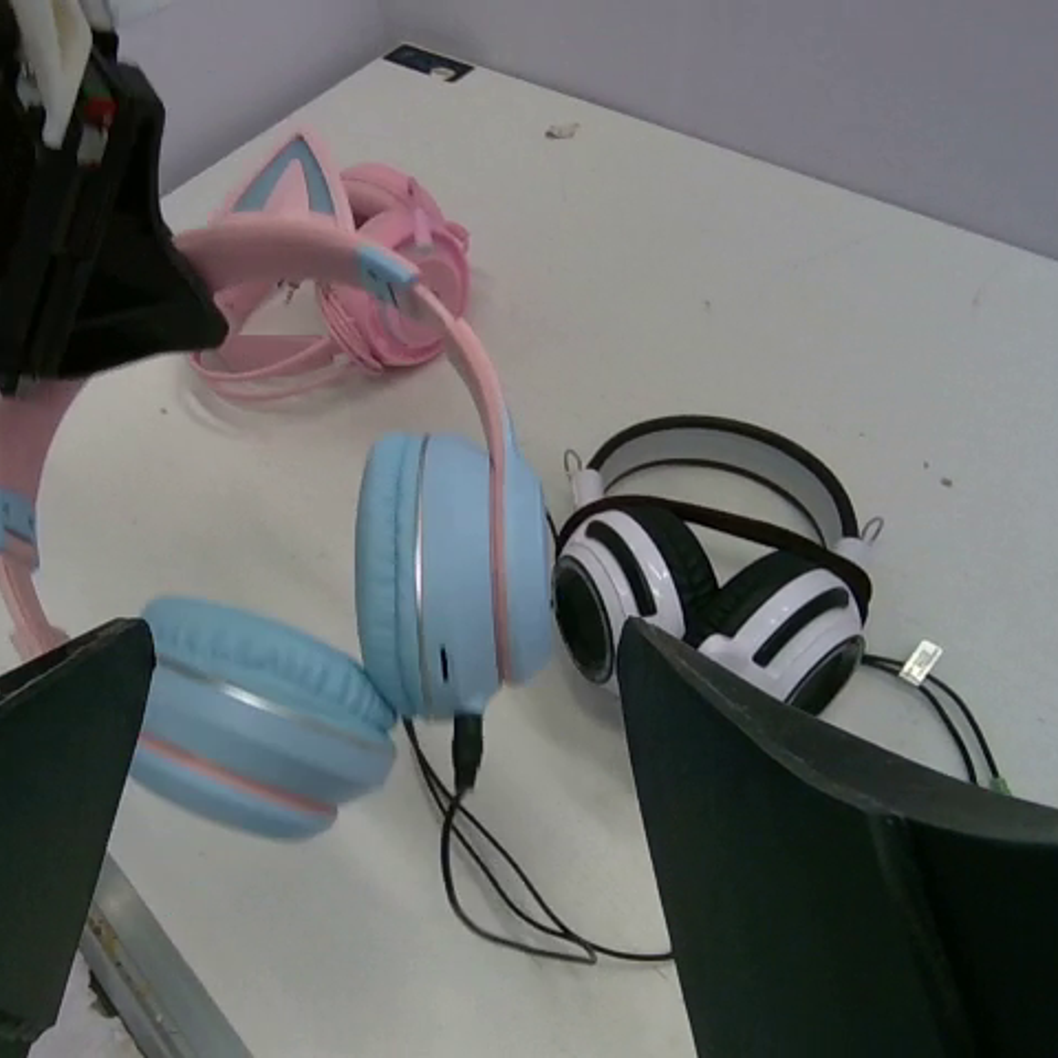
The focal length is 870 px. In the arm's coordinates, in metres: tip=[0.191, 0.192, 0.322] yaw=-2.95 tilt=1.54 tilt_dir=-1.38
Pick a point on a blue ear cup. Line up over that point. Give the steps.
Blue ear cup: pixel (265, 732)
Where the gripper would land: (524, 984)
Offset right in the picture ≈ -0.048 m
Offset up in the picture ≈ 0.020 m
Picture right, in the arm's axes = (cos(yaw), sin(yaw)) = (cos(-2.95), sin(-2.95)) = (-0.982, -0.190)
Picture up, in the arm's axes = (-sin(yaw), cos(yaw)) = (0.190, -0.982)
Move = offset right × picture right + offset up × picture up = -0.048 × (-0.982, -0.190) + 0.020 × (0.190, -0.982) = (0.051, -0.011) m
New position = tip + move = (0.191, 0.192) + (0.051, -0.011) = (0.242, 0.181) m
Distance to move = √(0.051² + (-0.011)²) = 0.052 m
Lined up before the move (within 0.02 m)? 0.052 ≥ 0.02, so no
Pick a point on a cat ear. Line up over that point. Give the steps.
Cat ear: pixel (298, 181)
Where the gripper would land: (524, 984)
Offset right in the picture ≈ -0.043 m
Offset up in the picture ≈ 0.208 m
Picture right, in the arm's axes = (cos(yaw), sin(yaw)) = (cos(-2.95), sin(-2.95)) = (-0.982, -0.190)
Picture up, in the arm's axes = (-sin(yaw), cos(yaw)) = (0.190, -0.982)
Move = offset right × picture right + offset up × picture up = -0.043 × (-0.982, -0.190) + 0.208 × (0.190, -0.982) = (0.082, -0.196) m
New position = tip + move = (0.191, 0.192) + (0.082, -0.196) = (0.273, -0.004) m
Distance to move = √(0.082² + (-0.196)²) = 0.212 m
Lined up before the move (within 0.02 m)? 0.212 ≥ 0.02, so no
